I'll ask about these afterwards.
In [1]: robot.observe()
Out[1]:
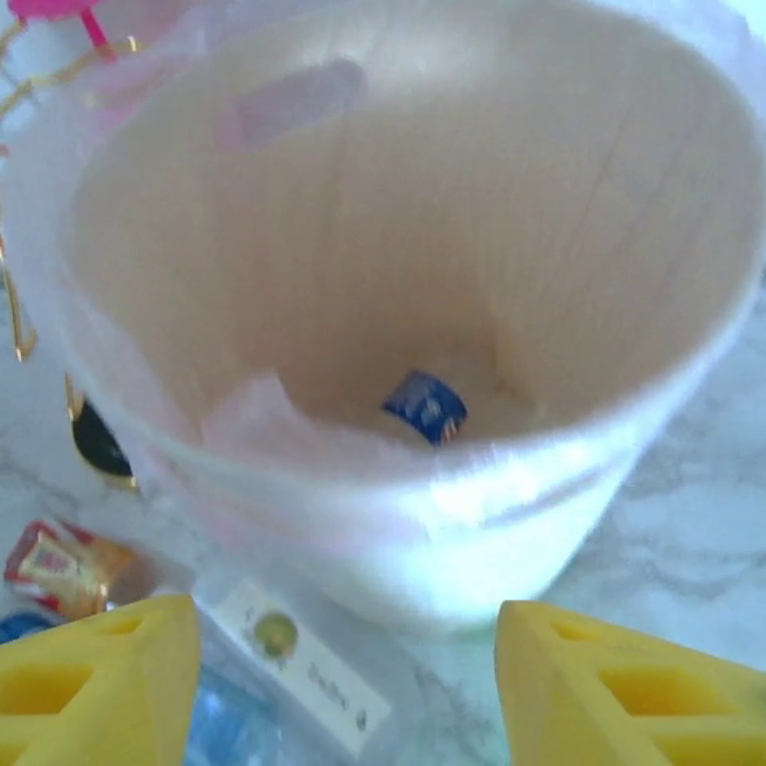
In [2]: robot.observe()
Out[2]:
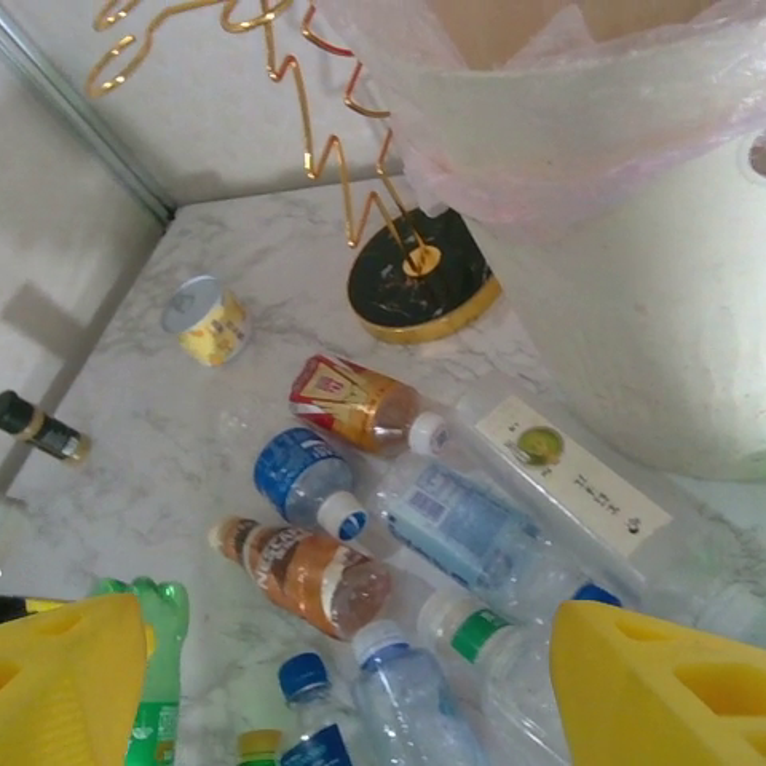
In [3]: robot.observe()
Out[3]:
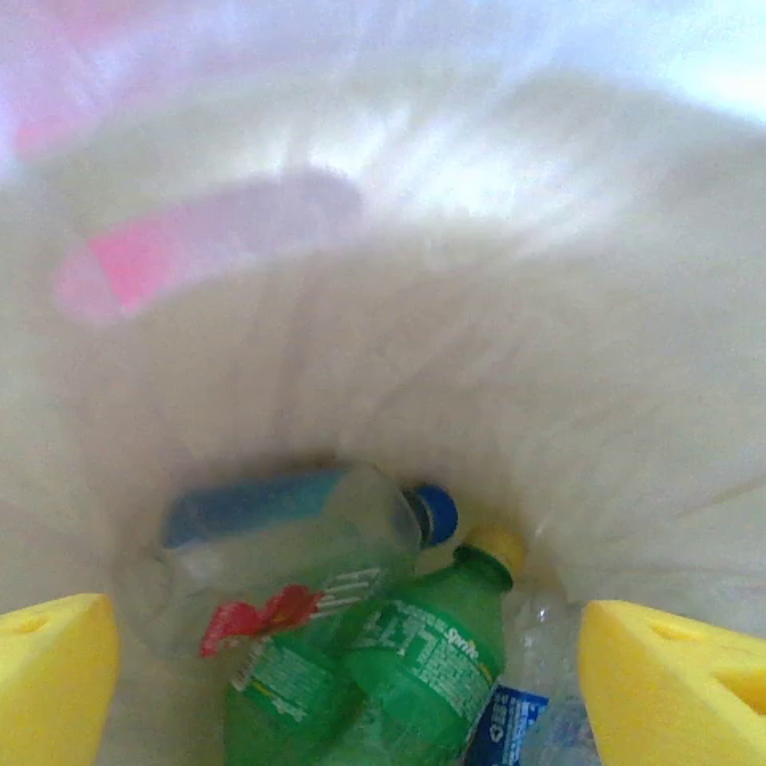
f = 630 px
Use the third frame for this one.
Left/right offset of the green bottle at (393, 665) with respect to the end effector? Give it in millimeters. 18 to the right
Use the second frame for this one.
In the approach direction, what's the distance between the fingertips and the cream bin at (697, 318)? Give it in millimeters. 163
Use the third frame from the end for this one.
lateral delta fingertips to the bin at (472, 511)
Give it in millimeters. 33 to the right
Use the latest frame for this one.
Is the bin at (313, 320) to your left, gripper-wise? Yes.
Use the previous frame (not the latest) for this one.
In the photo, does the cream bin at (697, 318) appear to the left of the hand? No.
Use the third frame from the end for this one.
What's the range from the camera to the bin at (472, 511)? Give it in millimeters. 167
